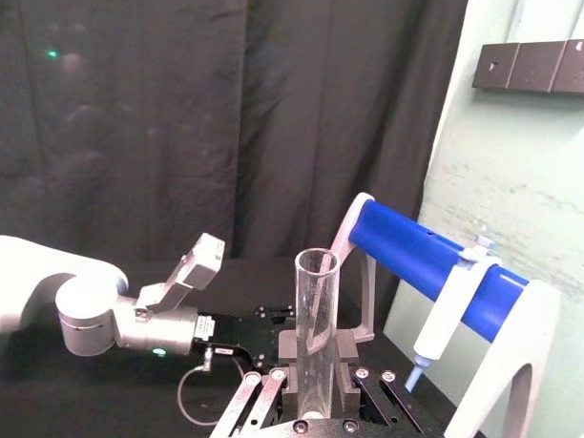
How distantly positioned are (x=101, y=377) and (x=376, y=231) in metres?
0.431

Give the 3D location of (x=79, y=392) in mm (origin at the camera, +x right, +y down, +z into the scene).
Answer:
(-276, 226, 481)

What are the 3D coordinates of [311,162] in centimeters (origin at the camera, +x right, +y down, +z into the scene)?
(4.6, -13.3, 89.1)

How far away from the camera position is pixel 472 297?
0.389 m

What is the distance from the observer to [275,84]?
79.7cm

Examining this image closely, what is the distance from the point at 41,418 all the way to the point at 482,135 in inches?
36.54

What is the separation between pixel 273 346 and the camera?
45.6cm

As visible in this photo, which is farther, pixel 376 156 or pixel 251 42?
pixel 376 156

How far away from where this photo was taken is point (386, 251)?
50.7 cm

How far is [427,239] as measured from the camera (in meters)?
0.459

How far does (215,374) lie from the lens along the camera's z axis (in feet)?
1.798

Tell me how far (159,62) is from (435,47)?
0.604 m

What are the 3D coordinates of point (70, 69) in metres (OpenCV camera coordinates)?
(-0.400, -0.271, 0.667)

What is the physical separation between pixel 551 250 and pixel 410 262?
16.70 inches

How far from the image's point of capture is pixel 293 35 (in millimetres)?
767

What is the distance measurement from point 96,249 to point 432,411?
717 mm

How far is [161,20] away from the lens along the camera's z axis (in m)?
0.678

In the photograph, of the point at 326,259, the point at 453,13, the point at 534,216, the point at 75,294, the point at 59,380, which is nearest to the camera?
the point at 326,259

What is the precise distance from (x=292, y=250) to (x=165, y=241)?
316 mm

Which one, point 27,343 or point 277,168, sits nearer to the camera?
point 27,343

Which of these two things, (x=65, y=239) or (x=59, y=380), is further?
(x=65, y=239)

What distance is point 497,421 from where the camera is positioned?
2.698 feet

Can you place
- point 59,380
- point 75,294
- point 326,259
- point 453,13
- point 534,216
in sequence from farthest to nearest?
1. point 453,13
2. point 534,216
3. point 59,380
4. point 75,294
5. point 326,259
